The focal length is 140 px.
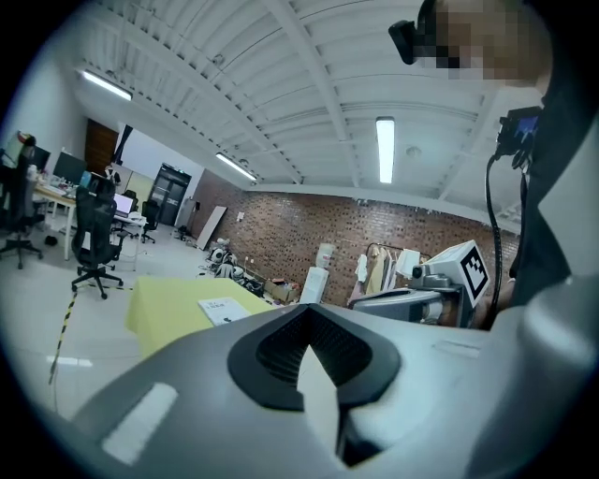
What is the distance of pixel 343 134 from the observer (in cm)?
163.3

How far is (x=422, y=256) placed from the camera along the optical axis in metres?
1.79

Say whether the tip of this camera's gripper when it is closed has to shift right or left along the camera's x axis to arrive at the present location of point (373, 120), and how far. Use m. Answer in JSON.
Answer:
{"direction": "right", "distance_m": 0.891}

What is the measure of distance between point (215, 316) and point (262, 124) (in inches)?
108.45

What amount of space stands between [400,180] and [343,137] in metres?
1.51

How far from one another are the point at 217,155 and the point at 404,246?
4149 millimetres

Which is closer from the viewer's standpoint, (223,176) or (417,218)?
(417,218)

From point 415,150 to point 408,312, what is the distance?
1939 millimetres

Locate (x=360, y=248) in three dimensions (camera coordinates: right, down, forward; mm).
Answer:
(1081, 222, 2595)

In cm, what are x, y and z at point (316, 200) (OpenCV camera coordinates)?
(29.6, -85.2, 325.8)

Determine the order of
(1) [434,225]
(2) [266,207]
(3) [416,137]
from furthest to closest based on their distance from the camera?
(2) [266,207] > (1) [434,225] > (3) [416,137]

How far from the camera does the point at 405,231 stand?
89.59 inches

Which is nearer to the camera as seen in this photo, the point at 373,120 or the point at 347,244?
the point at 373,120

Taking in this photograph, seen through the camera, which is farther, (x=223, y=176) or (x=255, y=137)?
(x=223, y=176)

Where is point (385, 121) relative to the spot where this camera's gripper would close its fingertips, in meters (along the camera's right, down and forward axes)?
(0.768, -1.167, 0.912)

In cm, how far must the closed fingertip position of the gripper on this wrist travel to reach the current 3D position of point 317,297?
261.8

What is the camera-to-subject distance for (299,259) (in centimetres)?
311.0

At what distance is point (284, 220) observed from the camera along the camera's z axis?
354.3cm

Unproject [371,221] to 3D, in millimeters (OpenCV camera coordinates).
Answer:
(1307, -305, 2611)

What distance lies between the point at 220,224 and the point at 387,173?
17.297ft

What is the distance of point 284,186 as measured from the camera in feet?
12.50

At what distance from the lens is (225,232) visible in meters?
4.55

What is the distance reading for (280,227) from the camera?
354.8 centimetres

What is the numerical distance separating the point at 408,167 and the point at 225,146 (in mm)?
3968

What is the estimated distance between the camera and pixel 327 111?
1.52m

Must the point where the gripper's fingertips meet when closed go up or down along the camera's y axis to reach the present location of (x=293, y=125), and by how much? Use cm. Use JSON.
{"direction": "up", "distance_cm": 183.7}

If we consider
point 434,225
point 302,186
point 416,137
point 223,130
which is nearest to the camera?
point 416,137
